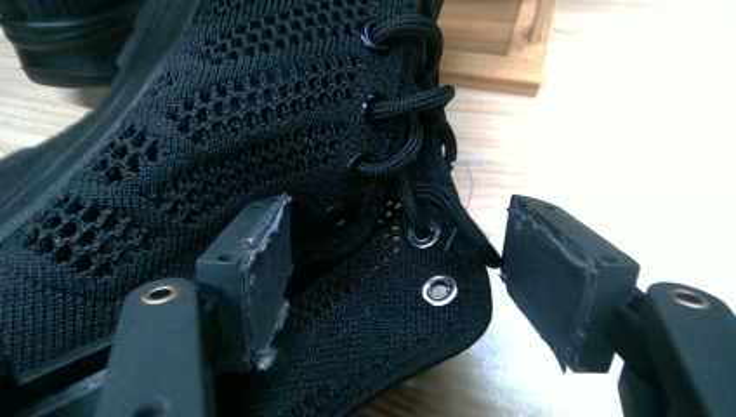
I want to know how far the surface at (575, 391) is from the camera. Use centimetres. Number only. 12.9
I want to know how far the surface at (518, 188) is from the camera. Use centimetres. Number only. 17.7
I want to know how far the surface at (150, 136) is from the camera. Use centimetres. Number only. 9.2
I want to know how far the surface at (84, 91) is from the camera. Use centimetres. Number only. 26.1
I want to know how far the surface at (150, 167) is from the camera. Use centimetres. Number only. 9.6
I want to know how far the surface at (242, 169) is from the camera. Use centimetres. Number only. 9.4
